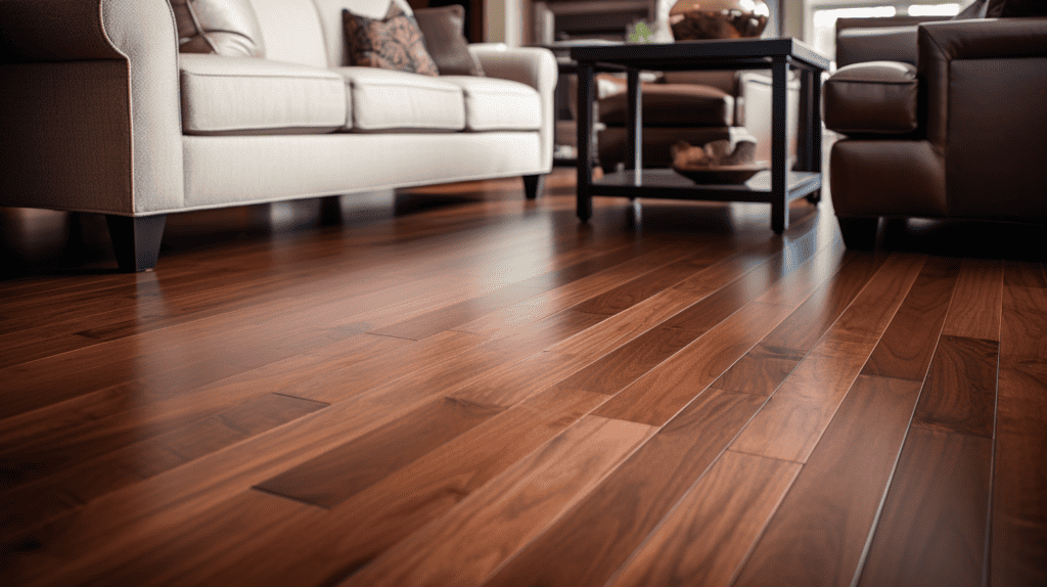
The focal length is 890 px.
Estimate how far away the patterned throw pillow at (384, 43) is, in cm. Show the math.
Opposite edges: (342, 10), (438, 74)
Physical size ≈ 43.0 cm
Size in pixels = √((438 − 342)² + (74 − 10)²) = 115 px
Distance = focal length × physical size / size in pixels = 890 × 43.0 / 115 = 332.8 cm
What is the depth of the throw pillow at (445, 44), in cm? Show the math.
Opposite edges: (414, 10), (483, 75)
Physical size ≈ 38.7 cm
Size in pixels = √((483 − 414)² + (75 − 10)²) = 95 px
Distance = focal length × physical size / size in pixels = 890 × 38.7 / 95 = 362.6 cm
